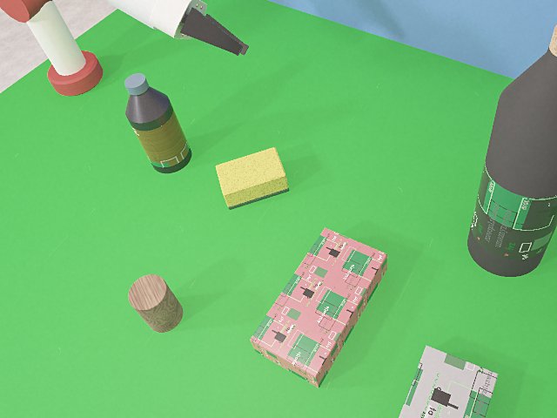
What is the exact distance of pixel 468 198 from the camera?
705mm

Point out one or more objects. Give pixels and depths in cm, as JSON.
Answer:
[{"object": "bottle", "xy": [156, 125], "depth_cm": 74.6}, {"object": "sponge", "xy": [251, 178], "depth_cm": 73.9}, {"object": "cylinder", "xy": [156, 303], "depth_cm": 61.1}, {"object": "box", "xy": [320, 306], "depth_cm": 60.6}]

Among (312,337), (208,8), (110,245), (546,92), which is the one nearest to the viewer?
(546,92)

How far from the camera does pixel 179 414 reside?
595 millimetres

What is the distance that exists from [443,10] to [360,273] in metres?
0.462

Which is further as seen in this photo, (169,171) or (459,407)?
(169,171)

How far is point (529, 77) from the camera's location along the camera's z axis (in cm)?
44.7

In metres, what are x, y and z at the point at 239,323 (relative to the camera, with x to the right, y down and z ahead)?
(-0.048, 0.141, 0.650)

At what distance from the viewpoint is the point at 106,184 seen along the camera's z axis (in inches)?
32.76

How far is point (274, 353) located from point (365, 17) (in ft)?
2.073

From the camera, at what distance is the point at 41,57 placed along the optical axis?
8.457ft

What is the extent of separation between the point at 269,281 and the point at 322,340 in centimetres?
12.6

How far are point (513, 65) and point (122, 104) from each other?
0.657 m

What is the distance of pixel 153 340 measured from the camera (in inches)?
25.80

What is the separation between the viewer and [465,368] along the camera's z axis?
548mm

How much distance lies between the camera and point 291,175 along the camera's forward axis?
78.0 cm

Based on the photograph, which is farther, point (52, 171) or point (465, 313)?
point (52, 171)

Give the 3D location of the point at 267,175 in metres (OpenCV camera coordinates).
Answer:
(-0.015, -0.047, 0.738)
